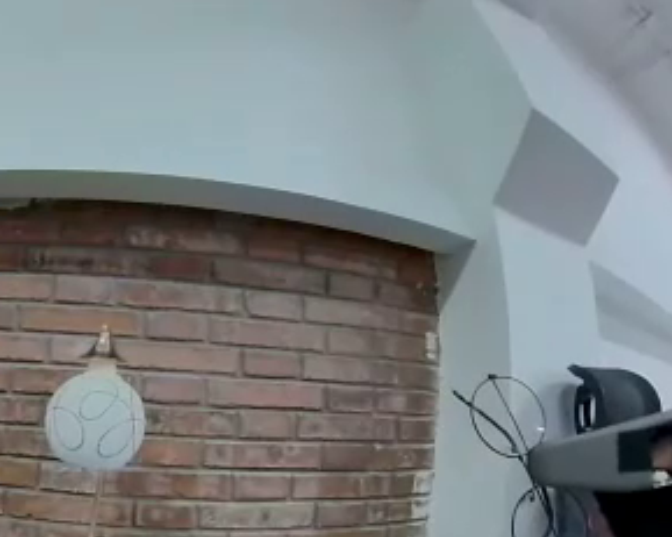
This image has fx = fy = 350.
Operator: Of point x=56, y=124 and point x=96, y=261, which sits deeper in the scene?
Robot: point x=96, y=261
Operator: Estimate how far from the lens point x=8, y=342 is.
Robot: 16.5 inches
Operator: i need the depth for point x=56, y=259
Robot: 20.3 inches
Operator: whats closer to the camera point x=229, y=168 or point x=305, y=284
Robot: point x=229, y=168
Operator: What distance is point x=459, y=145 from the camera at?
Robot: 35.9 inches
